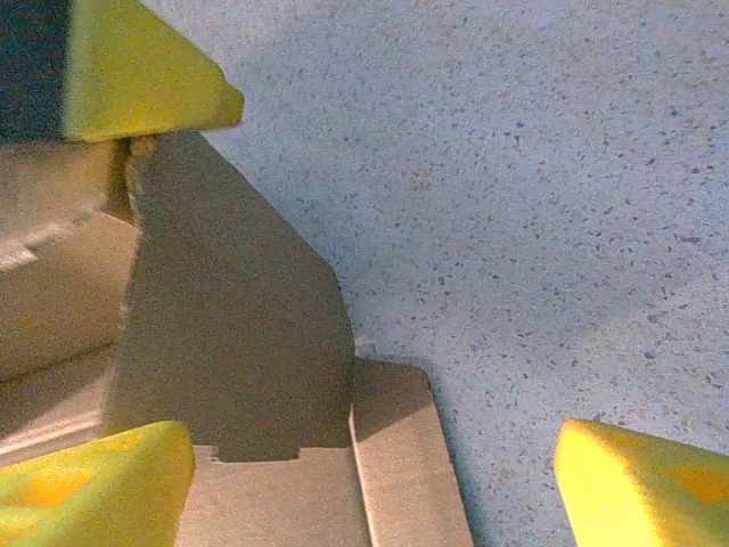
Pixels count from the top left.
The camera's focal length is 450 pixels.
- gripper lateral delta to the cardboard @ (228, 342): Left: 44 mm
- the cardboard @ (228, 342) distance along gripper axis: 46 mm
